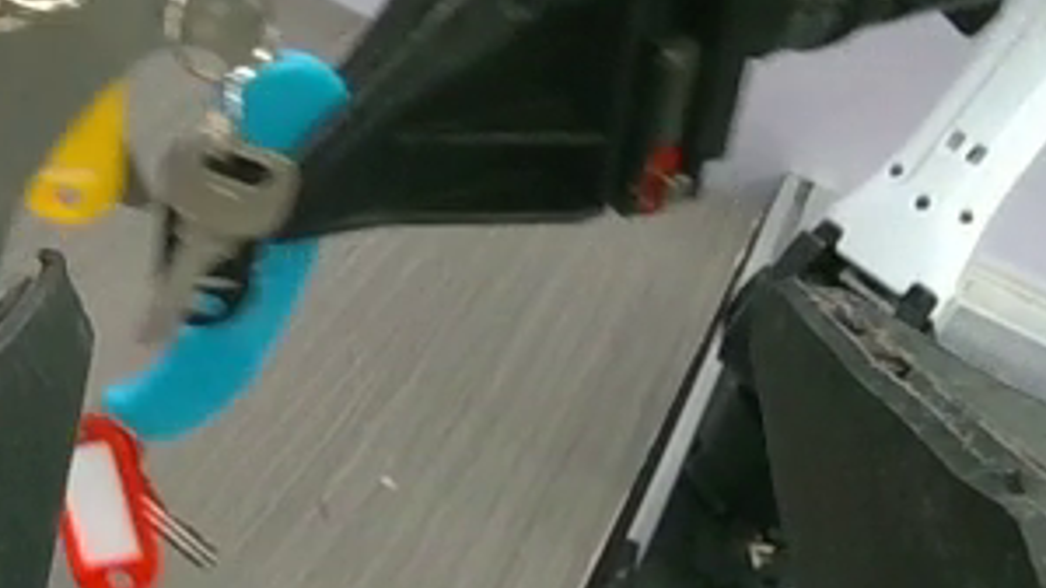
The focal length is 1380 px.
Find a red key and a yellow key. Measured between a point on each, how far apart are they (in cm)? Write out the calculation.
Red key: pixel (113, 516), depth ~ 32.8 cm
Yellow key: pixel (82, 159), depth ~ 28.1 cm
Difference in the image plane ~ 8.6 cm
Depth difference = 32.8 - 28.1 = 4.7 cm
Distance = sqrt(difference in the image plane**2 + depth difference**2) = sqrt(8.6**2 + 4.7**2) = 9.8 cm
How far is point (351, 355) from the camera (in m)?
0.665
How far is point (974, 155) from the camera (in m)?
0.543
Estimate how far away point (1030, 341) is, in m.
0.833
